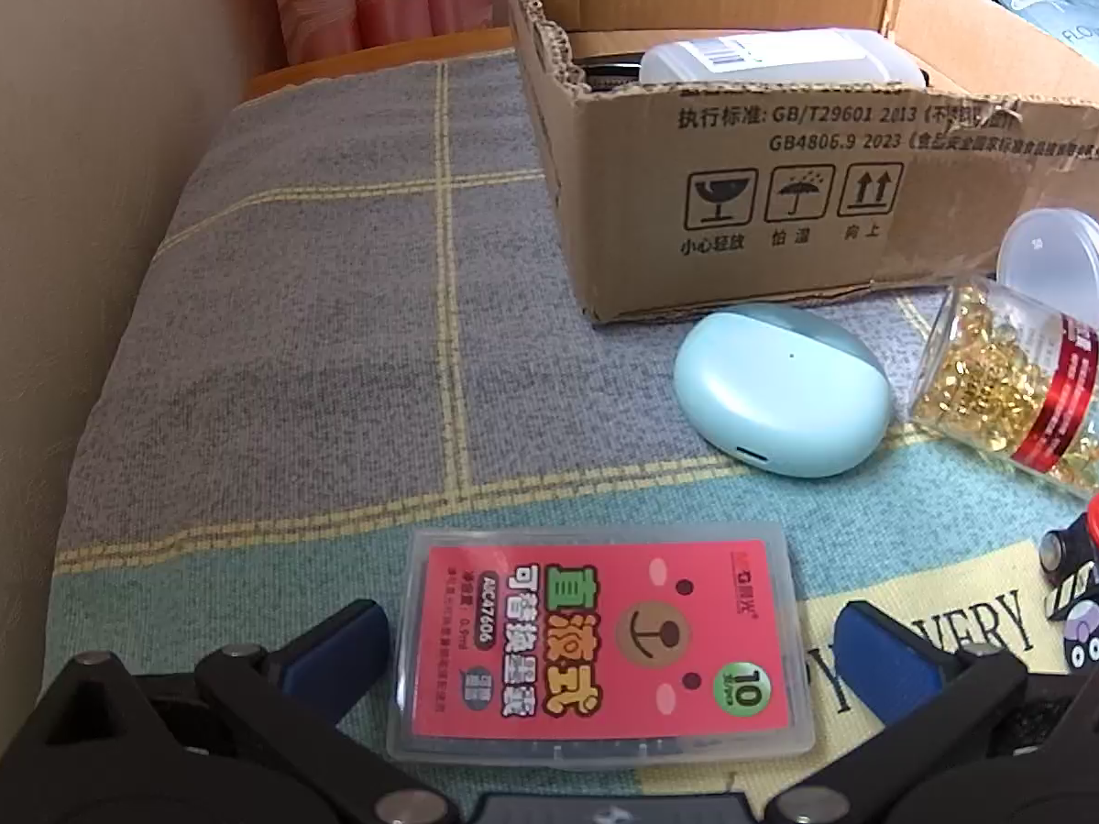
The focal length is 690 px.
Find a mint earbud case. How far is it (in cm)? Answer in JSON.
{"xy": [781, 390], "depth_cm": 16.5}
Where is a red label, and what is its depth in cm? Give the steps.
Pixel: (601, 653)
Endpoints: (418, 645), (778, 637)
Size in pixels = sqrt((778 - 418)**2 + (645 - 637)**2) = 360 px
True size ~ 7.6 cm
Distance from the camera = focal length * true size / size in pixels = 690 * 7.6 / 360 = 14.6 cm
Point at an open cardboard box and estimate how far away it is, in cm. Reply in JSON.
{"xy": [848, 214], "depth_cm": 18.7}
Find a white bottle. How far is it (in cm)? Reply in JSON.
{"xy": [785, 60], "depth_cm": 16.8}
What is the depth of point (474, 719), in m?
0.13
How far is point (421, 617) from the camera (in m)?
0.14
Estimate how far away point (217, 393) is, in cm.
18.6
